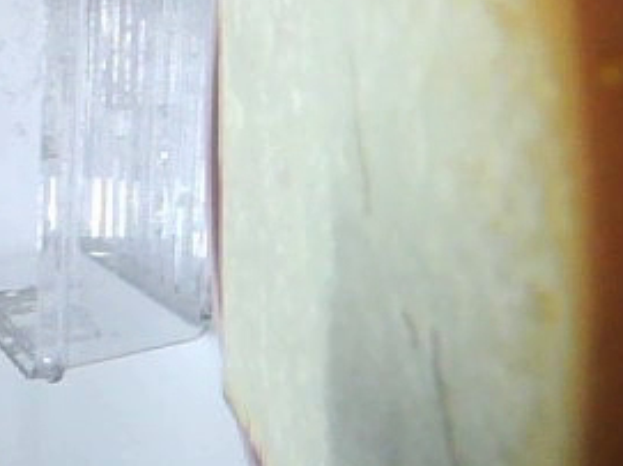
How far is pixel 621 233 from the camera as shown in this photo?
7.5 centimetres

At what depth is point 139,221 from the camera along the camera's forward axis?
0.35m

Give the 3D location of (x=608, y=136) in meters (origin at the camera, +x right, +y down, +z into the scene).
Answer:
(0.019, -0.006, 0.075)

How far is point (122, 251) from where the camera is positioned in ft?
1.20

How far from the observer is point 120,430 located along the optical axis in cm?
37.7

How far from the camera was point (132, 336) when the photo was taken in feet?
1.05

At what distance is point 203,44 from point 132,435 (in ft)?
0.44

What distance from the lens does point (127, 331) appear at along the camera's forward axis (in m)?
0.32

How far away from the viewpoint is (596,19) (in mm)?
76

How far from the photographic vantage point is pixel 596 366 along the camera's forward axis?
0.08 meters

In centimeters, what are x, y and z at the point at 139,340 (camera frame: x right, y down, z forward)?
(-4.8, 3.0, 31.8)

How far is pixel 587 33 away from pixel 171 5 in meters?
0.27

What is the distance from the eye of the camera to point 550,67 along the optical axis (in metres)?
0.08

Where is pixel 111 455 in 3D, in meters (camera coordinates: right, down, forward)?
(-0.067, 0.075, 0.386)
